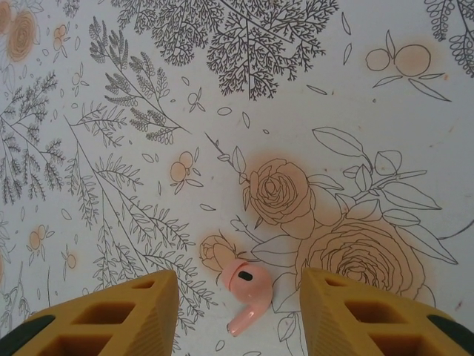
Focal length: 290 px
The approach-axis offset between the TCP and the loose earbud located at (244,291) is 0.01 m.
